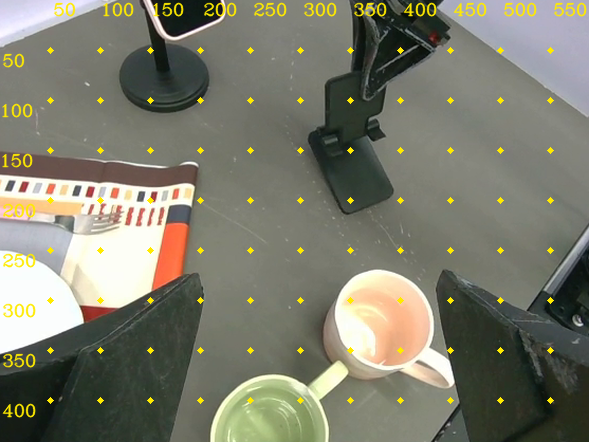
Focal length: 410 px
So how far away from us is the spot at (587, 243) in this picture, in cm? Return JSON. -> {"value_cm": 50.9}
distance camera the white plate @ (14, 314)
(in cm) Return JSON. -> {"value_cm": 39.0}
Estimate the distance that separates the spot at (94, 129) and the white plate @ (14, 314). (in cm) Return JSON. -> {"value_cm": 23.5}
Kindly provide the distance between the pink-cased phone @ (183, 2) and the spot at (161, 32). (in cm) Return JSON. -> {"value_cm": 3.6}
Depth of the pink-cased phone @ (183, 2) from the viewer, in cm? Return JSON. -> {"value_cm": 40.4}
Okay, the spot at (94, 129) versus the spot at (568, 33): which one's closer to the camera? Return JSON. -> {"value": "spot at (94, 129)"}
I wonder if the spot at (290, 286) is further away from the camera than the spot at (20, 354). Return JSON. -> {"value": true}
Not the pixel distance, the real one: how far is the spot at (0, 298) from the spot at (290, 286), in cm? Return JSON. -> {"value_cm": 27.4}
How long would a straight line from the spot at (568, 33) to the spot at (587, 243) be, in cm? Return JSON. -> {"value_cm": 35.4}
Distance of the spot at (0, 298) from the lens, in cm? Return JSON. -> {"value_cm": 39.2}
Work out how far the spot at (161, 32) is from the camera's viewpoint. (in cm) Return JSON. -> {"value_cm": 40.3}
